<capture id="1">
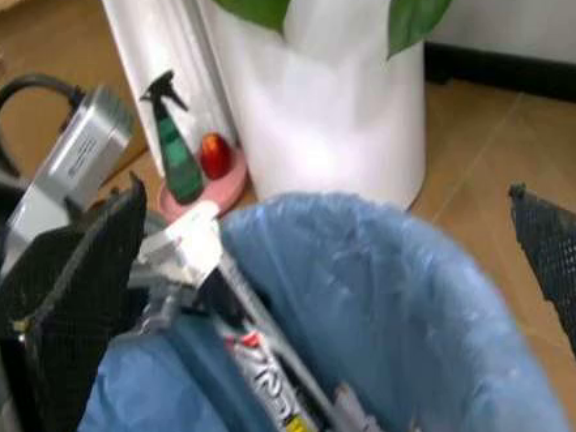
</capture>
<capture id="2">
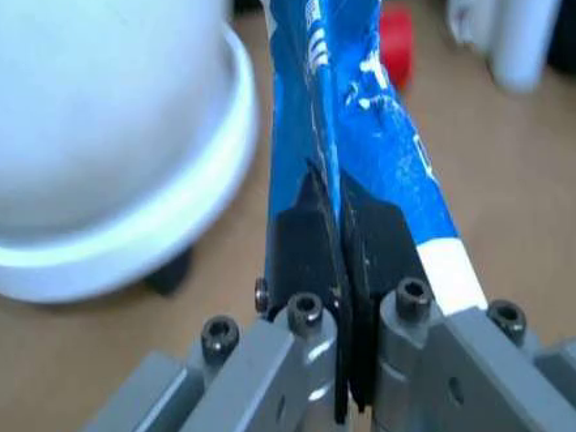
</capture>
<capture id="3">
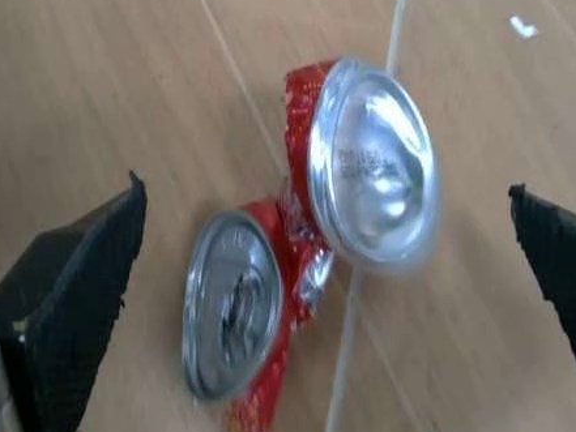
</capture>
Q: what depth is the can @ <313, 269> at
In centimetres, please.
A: ~15.7 cm
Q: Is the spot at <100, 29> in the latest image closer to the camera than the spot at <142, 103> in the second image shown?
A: yes
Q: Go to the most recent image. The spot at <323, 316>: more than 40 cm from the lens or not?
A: no
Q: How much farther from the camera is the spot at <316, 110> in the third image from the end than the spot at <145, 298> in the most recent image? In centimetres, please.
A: 43.6 cm
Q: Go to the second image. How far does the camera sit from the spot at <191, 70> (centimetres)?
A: ~39.5 cm
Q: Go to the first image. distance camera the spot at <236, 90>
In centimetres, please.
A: ~68.8 cm
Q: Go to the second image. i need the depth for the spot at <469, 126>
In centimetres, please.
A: ~58.9 cm
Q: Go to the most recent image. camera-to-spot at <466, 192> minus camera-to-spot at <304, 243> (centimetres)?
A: ~3.2 cm
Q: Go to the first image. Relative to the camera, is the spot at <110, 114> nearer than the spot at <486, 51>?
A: yes
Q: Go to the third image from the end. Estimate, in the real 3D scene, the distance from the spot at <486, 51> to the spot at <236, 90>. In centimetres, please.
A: ~58.5 cm
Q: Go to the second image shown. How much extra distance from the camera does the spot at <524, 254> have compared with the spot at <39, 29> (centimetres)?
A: ~18.1 cm
